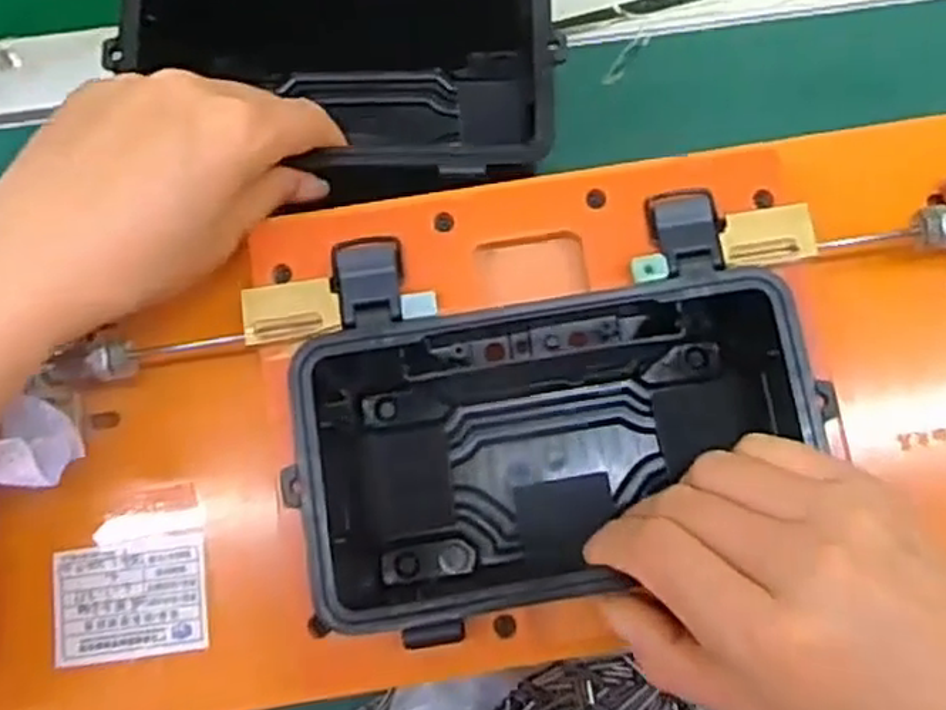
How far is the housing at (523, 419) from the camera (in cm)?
34.2
